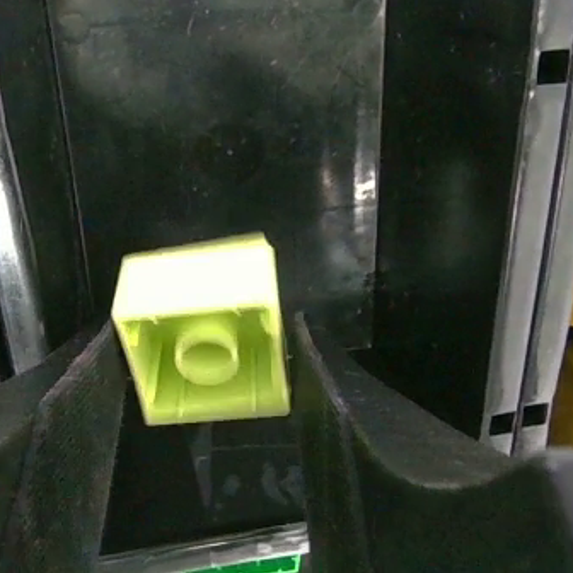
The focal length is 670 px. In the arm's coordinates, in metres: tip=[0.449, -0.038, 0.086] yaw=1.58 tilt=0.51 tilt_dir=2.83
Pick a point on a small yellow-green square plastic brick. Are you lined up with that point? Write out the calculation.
Small yellow-green square plastic brick: pixel (196, 316)
Where the gripper would land: (208, 322)
Offset right in the picture: about -0.003 m
Offset up in the picture: about 0.008 m
Picture right, in the arm's axes = (cos(yaw), sin(yaw)) = (cos(1.58), sin(1.58)) = (-0.009, 1.000)
Picture up, in the arm's axes = (-sin(yaw), cos(yaw)) = (-1.000, -0.009)
Move = offset right * picture right + offset up * picture up = -0.003 * (-0.009, 1.000) + 0.008 * (-1.000, -0.009) = (-0.008, -0.003) m
Target = tip + move = (0.449, -0.038) + (-0.008, -0.003) = (0.441, -0.041) m
Distance to move = sqrt((-0.008)^2 + (-0.003)^2) = 0.009 m
Lined up (within 0.02 m)? 0.009 < 0.02, so yes
